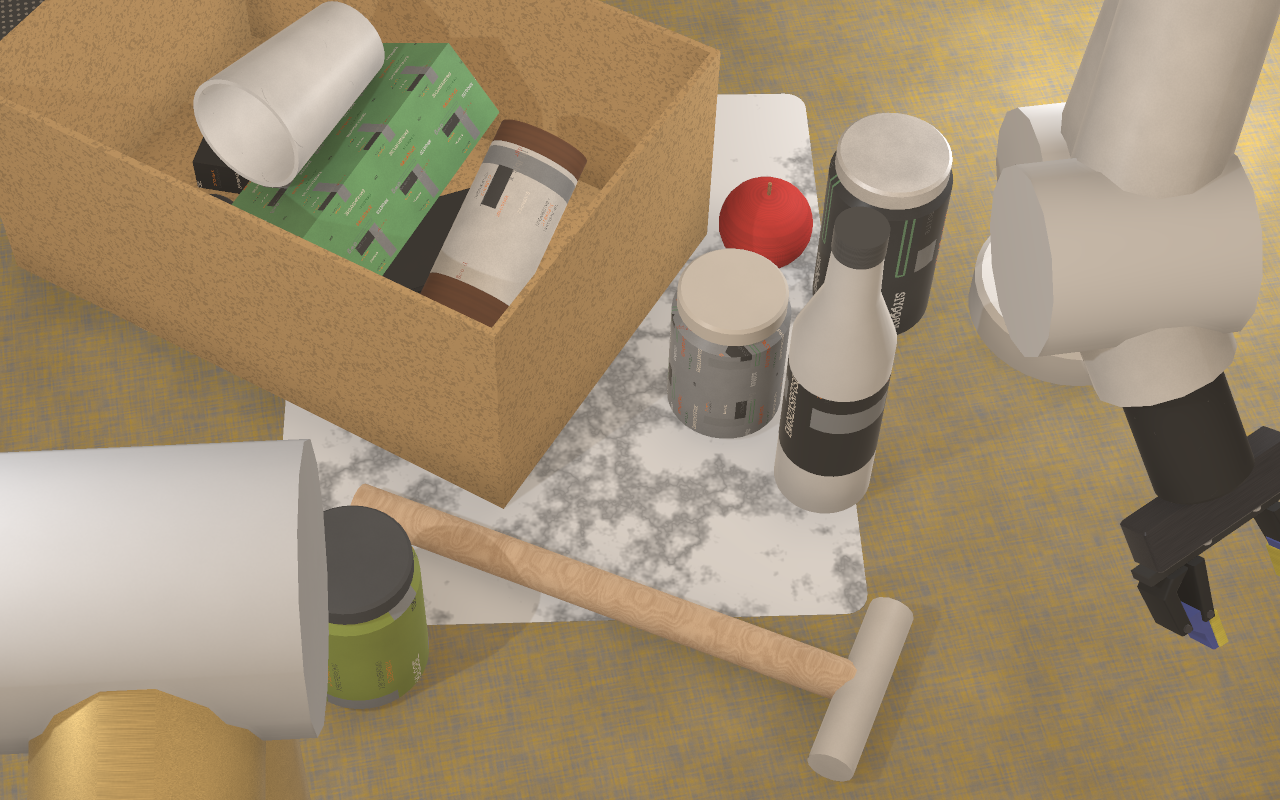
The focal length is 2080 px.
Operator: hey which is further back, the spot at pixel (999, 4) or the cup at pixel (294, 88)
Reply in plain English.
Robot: The spot at pixel (999, 4) is further.
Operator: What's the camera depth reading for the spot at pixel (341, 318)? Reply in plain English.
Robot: That's 1.21 meters.
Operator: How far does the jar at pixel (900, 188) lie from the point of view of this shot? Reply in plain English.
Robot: Somewhere near 1.25 meters.
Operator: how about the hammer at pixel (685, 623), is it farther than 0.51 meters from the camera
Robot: yes
